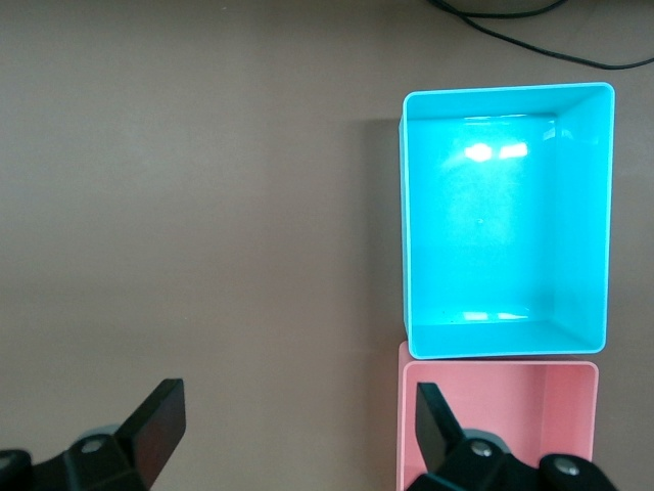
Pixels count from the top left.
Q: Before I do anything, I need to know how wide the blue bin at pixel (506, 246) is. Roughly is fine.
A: 24 cm
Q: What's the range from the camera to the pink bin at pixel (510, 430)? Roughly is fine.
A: 59 cm
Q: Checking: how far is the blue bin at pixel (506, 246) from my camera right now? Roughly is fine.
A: 57 cm
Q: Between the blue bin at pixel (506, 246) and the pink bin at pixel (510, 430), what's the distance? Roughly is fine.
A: 28 cm
